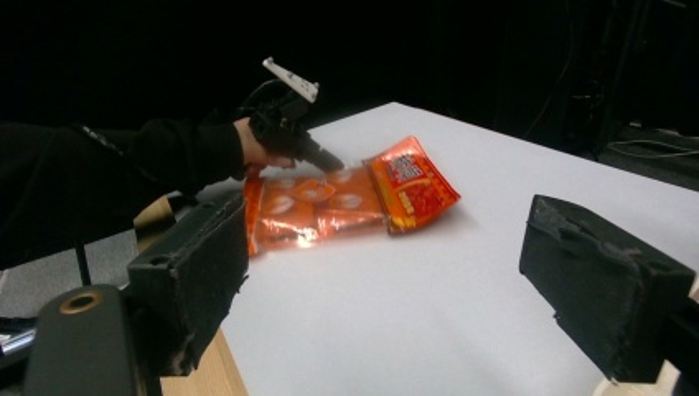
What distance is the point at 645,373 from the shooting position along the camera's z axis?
66 millimetres

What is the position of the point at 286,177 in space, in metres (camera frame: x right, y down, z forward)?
(-0.090, -0.029, 0.516)

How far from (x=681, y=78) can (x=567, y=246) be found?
231.3cm

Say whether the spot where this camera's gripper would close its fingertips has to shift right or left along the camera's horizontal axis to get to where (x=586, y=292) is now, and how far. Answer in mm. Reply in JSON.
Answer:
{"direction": "right", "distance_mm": 39}

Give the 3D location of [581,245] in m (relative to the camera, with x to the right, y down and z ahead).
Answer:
(0.047, 0.010, 0.072)

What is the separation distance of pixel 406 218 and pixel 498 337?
0.160m

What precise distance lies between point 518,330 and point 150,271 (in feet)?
0.941

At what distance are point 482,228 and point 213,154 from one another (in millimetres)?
321

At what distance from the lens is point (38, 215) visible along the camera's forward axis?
1.141ft

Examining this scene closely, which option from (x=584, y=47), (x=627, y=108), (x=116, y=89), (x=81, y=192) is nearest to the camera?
(x=81, y=192)

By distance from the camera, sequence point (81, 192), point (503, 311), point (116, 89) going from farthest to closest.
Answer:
point (116, 89) > point (81, 192) > point (503, 311)

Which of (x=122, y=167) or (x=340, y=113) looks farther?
(x=340, y=113)

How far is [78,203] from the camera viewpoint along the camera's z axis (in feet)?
1.203

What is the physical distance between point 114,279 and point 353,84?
123.2 cm

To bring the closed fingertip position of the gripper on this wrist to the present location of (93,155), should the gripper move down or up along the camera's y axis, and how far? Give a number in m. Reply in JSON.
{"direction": "up", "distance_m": 0.050}

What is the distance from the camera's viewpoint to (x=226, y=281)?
3.34 inches

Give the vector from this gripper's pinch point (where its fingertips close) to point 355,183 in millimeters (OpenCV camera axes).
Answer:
(0, -24, 365)

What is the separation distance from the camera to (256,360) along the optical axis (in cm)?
28.2

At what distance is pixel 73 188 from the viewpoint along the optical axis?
1.183ft

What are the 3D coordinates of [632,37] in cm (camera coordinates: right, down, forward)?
(101.8, -57.6, 127.8)

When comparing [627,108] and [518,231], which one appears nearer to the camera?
[518,231]

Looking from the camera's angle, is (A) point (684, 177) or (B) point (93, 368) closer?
(B) point (93, 368)

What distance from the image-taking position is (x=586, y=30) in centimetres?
135.6

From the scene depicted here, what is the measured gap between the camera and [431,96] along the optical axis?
1688 mm

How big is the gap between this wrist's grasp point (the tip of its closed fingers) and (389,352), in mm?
199

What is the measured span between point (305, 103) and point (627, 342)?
407 mm

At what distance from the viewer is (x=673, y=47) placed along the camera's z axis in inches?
66.12
